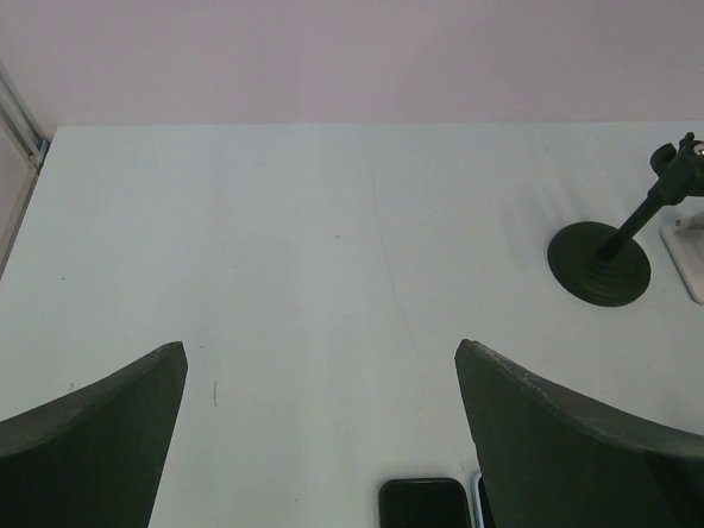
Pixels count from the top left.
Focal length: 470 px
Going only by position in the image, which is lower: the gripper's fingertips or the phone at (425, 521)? In the image, the phone at (425, 521) appears lower than the gripper's fingertips.
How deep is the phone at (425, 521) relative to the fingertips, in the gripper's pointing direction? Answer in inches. 0.5 in.
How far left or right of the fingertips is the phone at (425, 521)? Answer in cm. 8.4 cm to the right, more or less.
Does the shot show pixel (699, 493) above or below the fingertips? In the shot, pixel (699, 493) is below the fingertips.
